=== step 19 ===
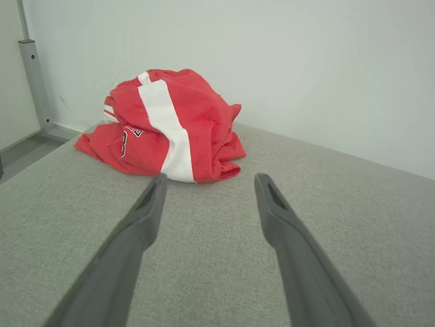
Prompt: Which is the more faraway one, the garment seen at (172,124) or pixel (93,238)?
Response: the garment seen at (172,124)

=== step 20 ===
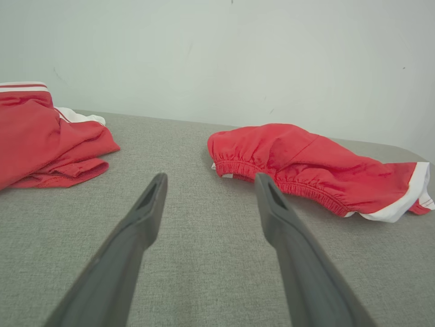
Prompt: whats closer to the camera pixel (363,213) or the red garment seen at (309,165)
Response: pixel (363,213)

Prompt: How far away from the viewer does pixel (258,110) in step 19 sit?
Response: 61.8 centimetres

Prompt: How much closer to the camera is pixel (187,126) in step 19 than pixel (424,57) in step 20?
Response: 37.3 centimetres

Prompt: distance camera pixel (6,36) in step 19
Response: 54.6 centimetres

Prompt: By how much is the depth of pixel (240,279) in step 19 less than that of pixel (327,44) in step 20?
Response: 36.9 centimetres

